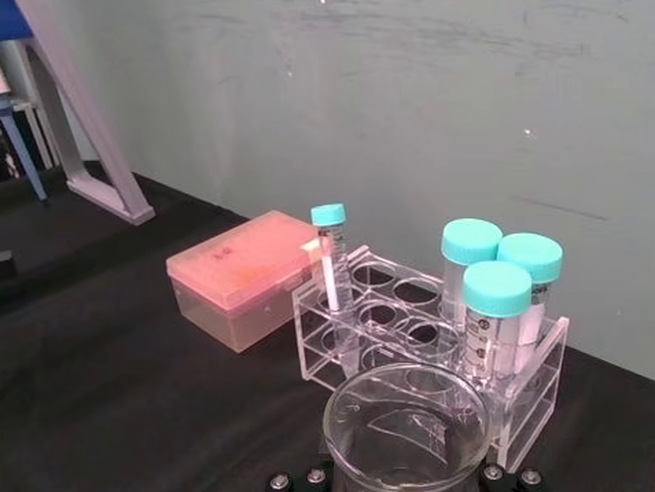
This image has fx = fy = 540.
[request] Nearer to camera: point column 621, row 397, or point column 102, row 264?
[reply] Point column 621, row 397
[request] Point column 621, row 397 and point column 52, row 463: distance (m)?
[reply] 0.376 m
[request] Roughly how much farther back than point column 52, row 463 is point column 297, row 44 (m)?
[reply] 0.482 m
[request] How far into the scene is point column 306, row 220, counting from the camera (m)?
[reply] 1.014 m
[request] Please report the distance between the lens and point column 652, row 3. [m]
[reply] 0.503 m
[request] distance from camera to point column 245, row 210 (m)?
[reply] 1.143 m
[request] Any idea how far point column 306, row 220 is from point column 102, row 264 (m)?
[reply] 0.499 m
